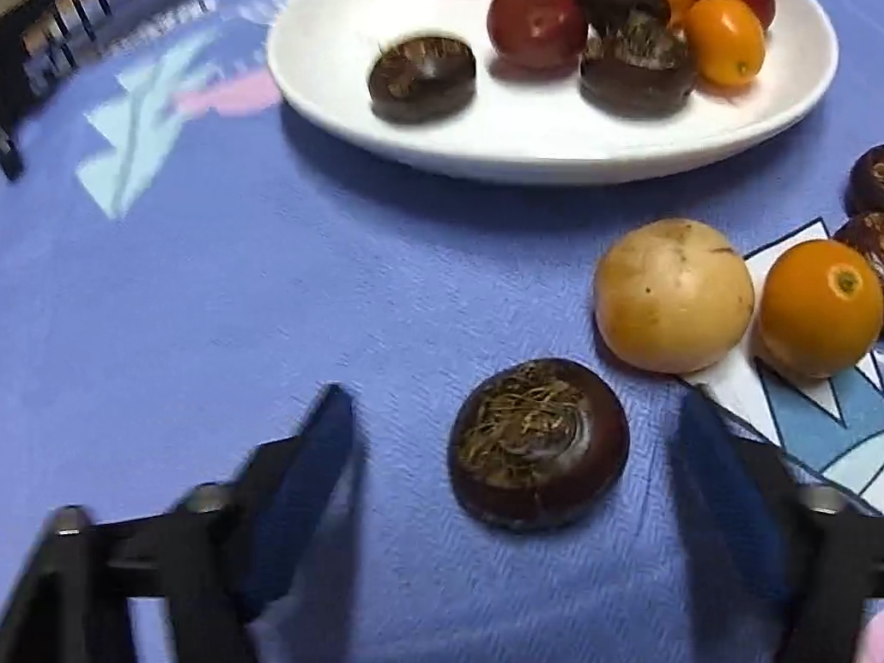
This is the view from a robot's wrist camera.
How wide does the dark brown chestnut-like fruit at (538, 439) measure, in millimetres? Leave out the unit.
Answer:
40
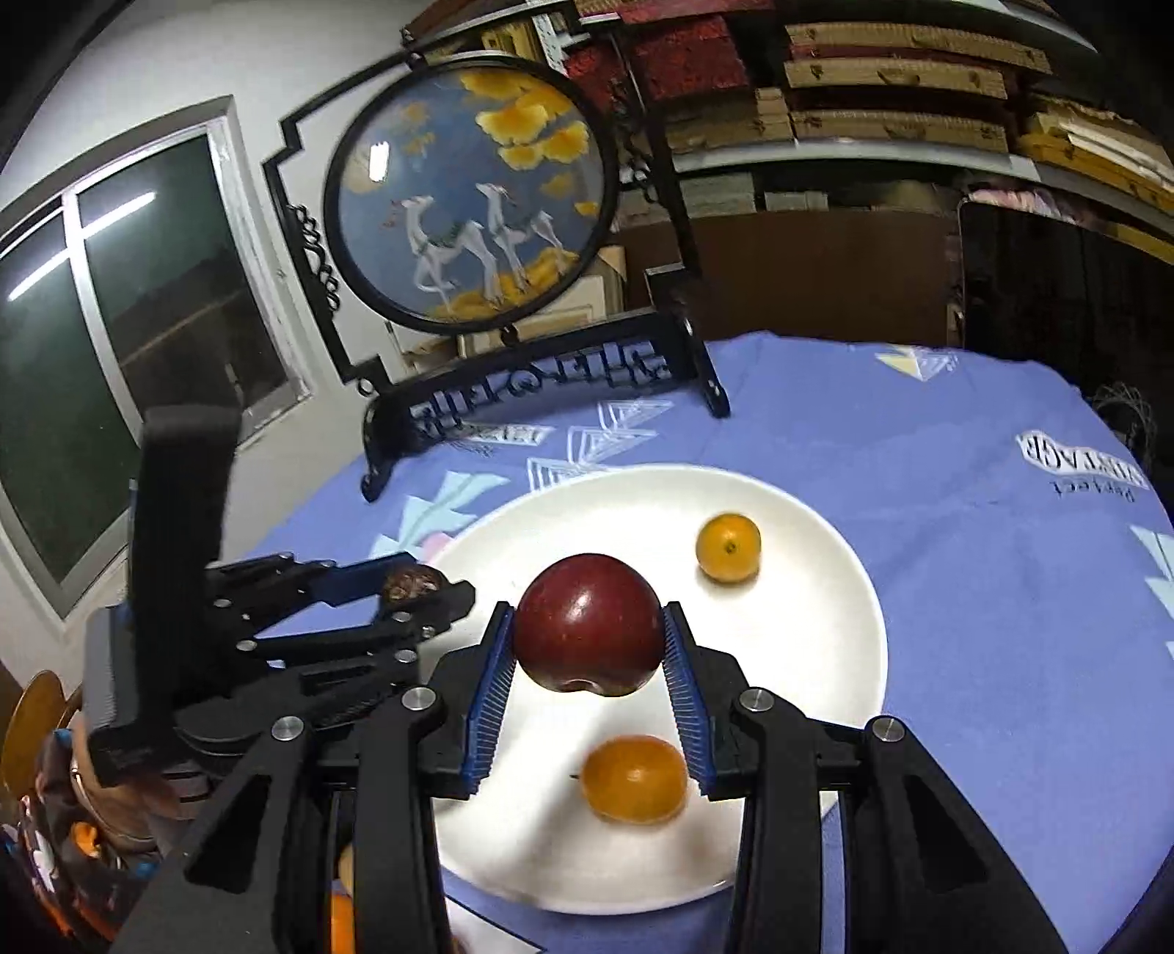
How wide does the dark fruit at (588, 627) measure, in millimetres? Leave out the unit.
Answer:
36
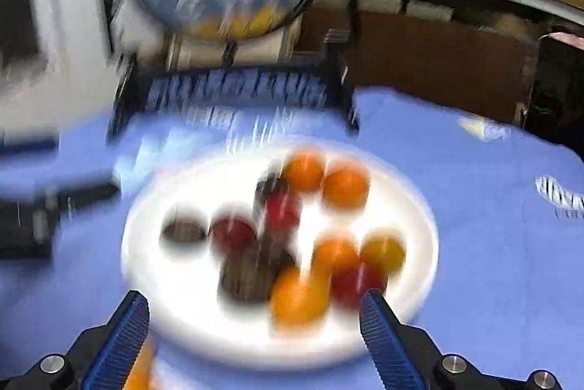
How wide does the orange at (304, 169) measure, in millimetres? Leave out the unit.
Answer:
40
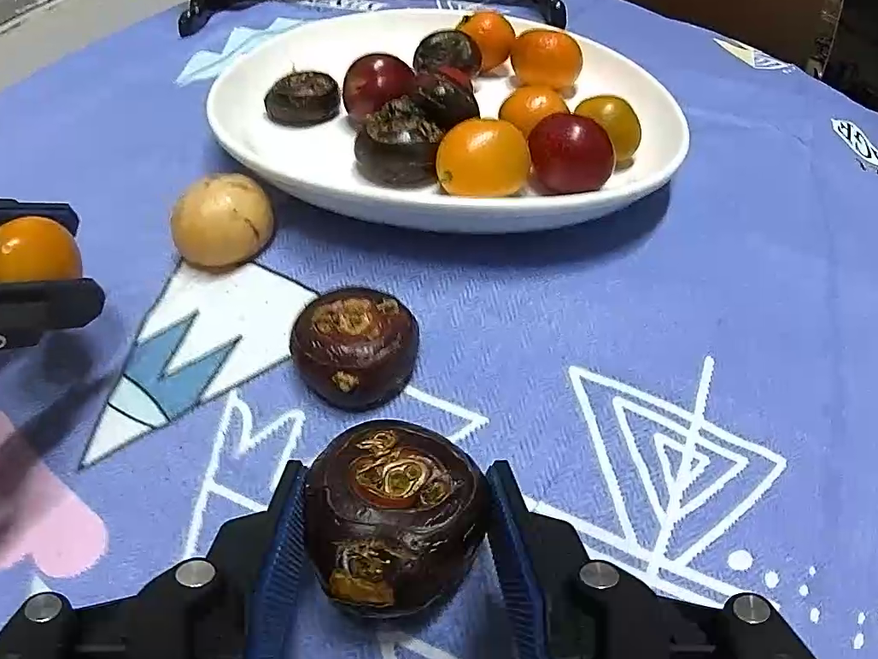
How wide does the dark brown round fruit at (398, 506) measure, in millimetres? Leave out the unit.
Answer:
39
